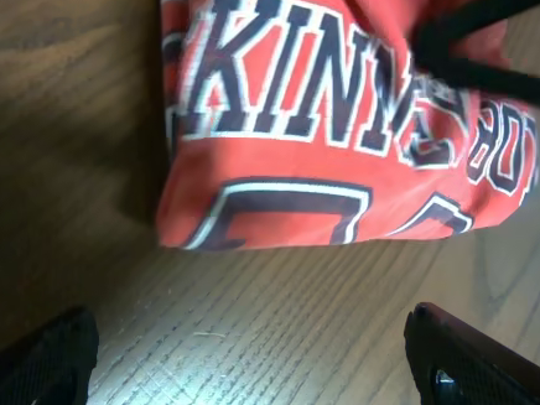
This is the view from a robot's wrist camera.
Measure how far the shirt at column 336, row 120 is from the gripper's fingertips. Roughly is fine. Tell me briefly.
Around 7cm to the shirt at column 336, row 120.
